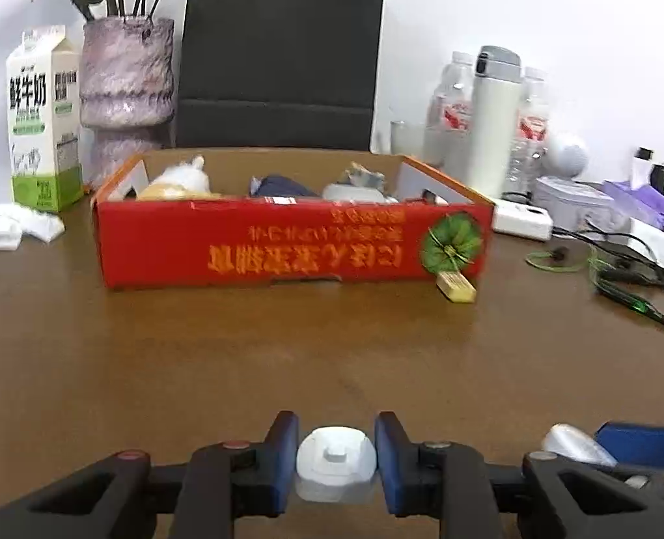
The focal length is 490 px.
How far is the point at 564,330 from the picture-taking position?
1.177 feet

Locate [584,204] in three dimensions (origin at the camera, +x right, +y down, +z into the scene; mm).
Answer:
(337, -93, 589)

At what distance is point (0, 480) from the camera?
176 mm

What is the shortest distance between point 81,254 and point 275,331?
234 millimetres

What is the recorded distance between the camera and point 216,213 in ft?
1.15

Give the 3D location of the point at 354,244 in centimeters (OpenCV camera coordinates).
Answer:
(1.8, -2.0, 38.7)

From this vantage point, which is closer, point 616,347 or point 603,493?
point 603,493

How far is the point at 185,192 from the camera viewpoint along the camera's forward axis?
16.83 inches

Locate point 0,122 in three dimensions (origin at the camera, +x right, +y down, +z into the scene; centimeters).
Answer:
(-54.4, -25.4, 64.5)

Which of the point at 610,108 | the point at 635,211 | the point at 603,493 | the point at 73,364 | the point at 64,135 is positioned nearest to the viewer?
the point at 603,493

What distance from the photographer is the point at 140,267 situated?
0.35 m

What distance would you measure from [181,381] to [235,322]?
75 millimetres

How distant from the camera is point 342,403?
261 mm

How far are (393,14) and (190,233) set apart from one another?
20.49 inches

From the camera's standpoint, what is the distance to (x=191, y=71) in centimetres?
57.1

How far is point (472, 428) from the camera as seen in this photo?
0.25 metres

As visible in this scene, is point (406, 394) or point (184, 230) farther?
point (184, 230)

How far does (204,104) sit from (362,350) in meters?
0.43

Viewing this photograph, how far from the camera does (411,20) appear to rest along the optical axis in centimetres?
67.5

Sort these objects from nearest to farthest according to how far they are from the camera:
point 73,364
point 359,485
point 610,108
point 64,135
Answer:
point 359,485 → point 73,364 → point 64,135 → point 610,108

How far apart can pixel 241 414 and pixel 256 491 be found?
0.524ft

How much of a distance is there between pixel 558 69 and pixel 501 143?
0.26 meters

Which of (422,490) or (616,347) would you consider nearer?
(422,490)
